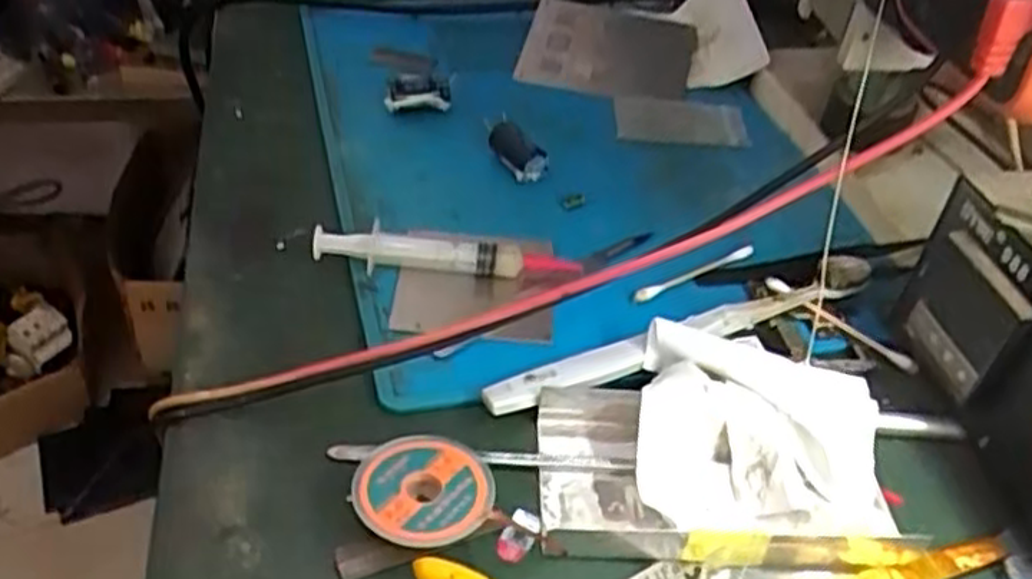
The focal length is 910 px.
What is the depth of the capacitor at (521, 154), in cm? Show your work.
Opposite edges: (491, 126), (541, 177)
Real size ≈ 3.6 cm
Size in pixels = √((541 - 491)² + (177 - 126)²) = 71 px
Depth = focal length · real size / size in pixels = 910 · 3.6 / 71 = 46.1 cm
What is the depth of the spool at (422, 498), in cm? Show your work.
Opposite edges: (350, 491), (495, 491)
Real size ≈ 4.8 cm
Size in pixels = 495 - 350 = 145 px
Depth = focal length · real size / size in pixels = 910 · 4.8 / 145 = 30.1 cm
